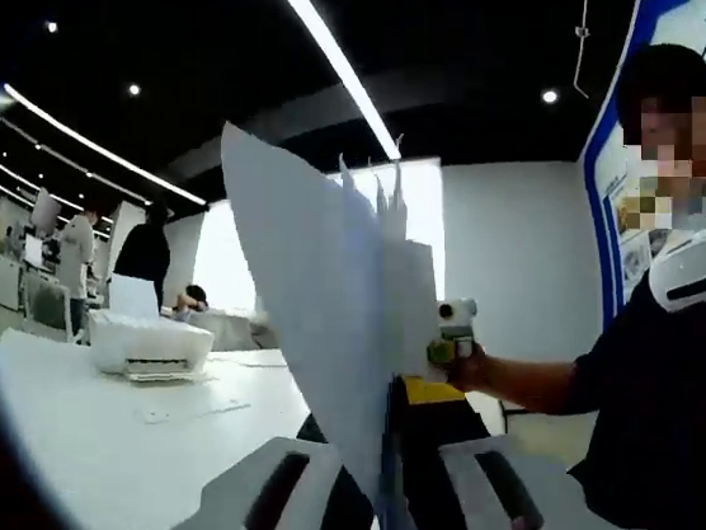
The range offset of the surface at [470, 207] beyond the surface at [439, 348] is 2.25 m.
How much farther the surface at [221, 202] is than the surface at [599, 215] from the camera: 2.45 m.
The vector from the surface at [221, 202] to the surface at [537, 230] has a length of 4.65 m.
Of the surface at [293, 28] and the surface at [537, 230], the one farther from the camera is the surface at [537, 230].
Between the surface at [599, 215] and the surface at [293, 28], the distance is 3.22 m.
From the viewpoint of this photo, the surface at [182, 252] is 4.45 m away.
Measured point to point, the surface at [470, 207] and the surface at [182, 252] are 4.96 m apart.
